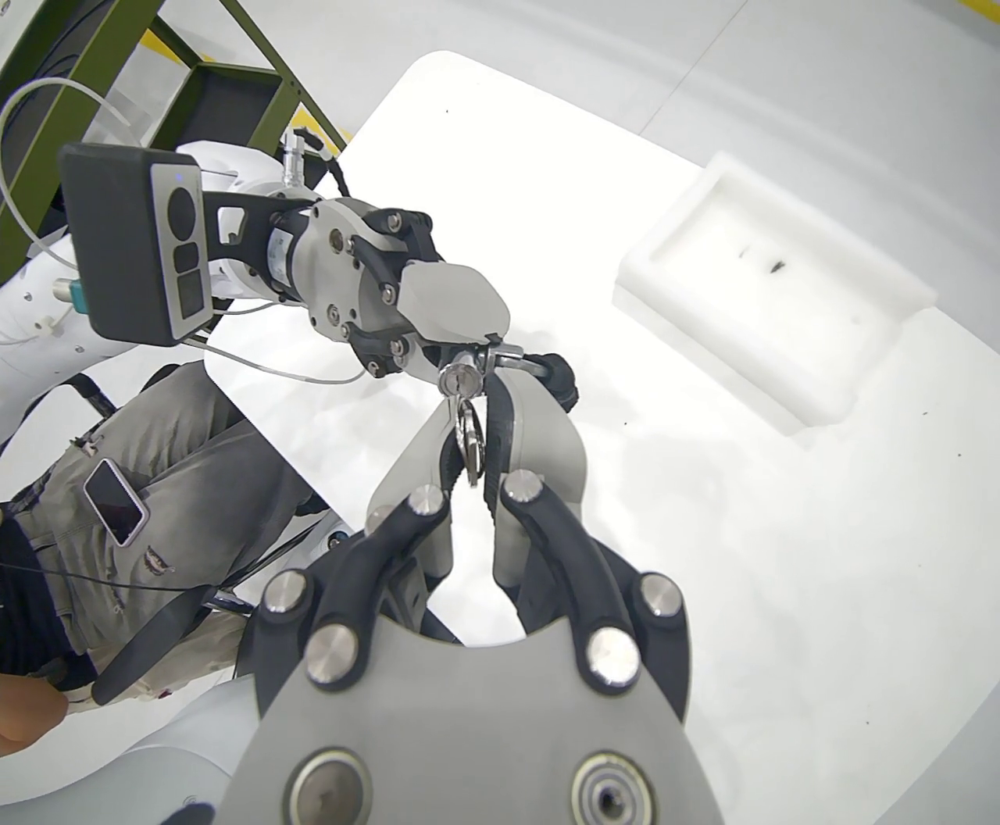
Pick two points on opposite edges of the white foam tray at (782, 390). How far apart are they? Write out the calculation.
True size ≈ 16.9 cm
Edge pixels: (723, 362), (823, 216)
Apparent size = √((823 - 723)² + (362 - 216)²) = 177 px
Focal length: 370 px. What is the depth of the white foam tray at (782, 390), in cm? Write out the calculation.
Depth = focal length · true size / apparent size = 370 · 16.9 / 177 = 35.3 cm
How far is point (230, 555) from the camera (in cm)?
62.7
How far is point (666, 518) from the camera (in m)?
0.39
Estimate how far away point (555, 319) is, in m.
0.44
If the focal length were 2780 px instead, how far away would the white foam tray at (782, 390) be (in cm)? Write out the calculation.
Depth = focal length · true size / apparent size = 2780 · 16.9 / 177 = 265.4 cm
